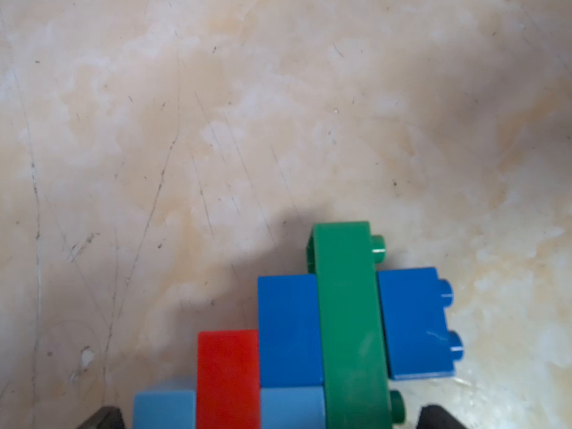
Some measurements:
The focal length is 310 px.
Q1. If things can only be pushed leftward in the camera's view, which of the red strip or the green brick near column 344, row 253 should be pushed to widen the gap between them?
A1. the red strip

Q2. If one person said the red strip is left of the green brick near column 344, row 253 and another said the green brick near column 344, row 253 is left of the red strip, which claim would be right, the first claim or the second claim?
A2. the first claim

